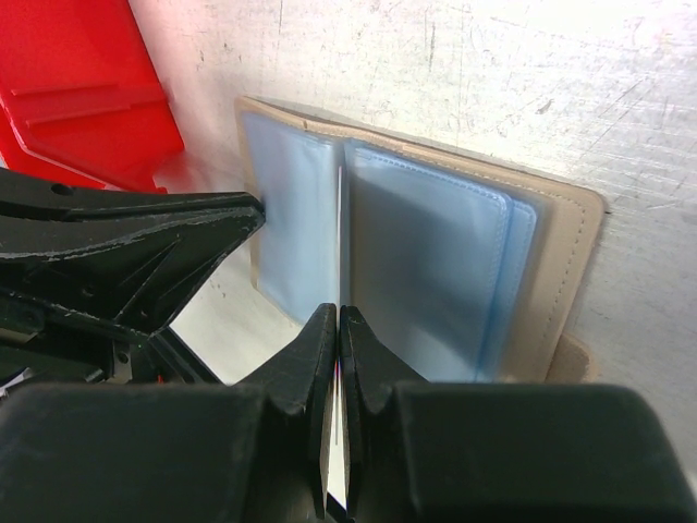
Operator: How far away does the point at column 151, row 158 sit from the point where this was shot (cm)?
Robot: 24.1 cm
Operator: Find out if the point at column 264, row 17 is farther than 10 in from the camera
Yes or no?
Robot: no
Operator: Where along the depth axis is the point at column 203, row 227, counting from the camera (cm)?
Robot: 18.9 cm
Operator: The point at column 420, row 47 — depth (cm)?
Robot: 11.9 cm
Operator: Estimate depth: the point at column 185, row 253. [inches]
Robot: 7.7 in
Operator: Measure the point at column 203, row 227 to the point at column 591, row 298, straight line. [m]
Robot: 0.151 m
